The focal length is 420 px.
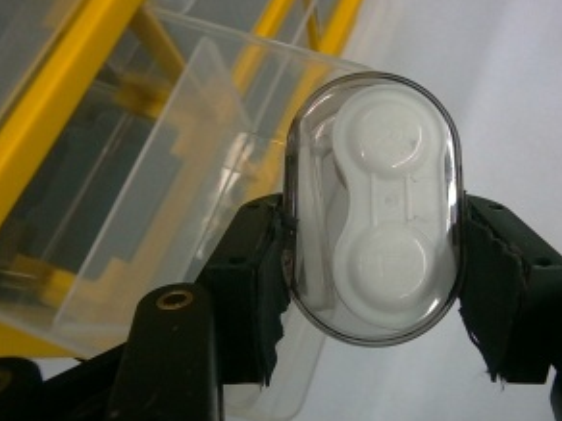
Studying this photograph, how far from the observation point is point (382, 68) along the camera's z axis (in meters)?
0.365

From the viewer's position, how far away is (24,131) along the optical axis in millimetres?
137

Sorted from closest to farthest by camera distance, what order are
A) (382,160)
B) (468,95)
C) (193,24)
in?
(382,160) → (193,24) → (468,95)

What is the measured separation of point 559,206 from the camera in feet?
0.982

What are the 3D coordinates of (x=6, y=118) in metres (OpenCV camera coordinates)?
(-0.084, -0.028, 0.139)

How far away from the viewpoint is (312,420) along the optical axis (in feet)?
0.941

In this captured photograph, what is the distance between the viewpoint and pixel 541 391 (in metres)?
0.264

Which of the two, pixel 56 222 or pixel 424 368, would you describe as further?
pixel 424 368

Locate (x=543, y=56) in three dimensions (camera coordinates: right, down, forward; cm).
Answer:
(22.9, -13.5, 34.0)

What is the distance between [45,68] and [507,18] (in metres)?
0.377

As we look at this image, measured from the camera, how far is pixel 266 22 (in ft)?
0.825

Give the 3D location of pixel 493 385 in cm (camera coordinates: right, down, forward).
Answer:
(14.6, 12.1, 27.0)

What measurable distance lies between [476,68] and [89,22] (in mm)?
315

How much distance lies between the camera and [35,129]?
5.48 inches

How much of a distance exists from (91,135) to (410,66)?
10.29 inches

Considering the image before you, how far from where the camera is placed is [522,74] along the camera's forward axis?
13.34 inches

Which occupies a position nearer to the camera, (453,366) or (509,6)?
(453,366)

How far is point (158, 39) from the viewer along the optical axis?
182 millimetres

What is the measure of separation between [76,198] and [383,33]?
0.290m

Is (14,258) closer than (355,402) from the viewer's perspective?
Yes

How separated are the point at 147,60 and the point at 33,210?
10.3cm

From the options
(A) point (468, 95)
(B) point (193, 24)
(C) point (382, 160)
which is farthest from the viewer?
(A) point (468, 95)
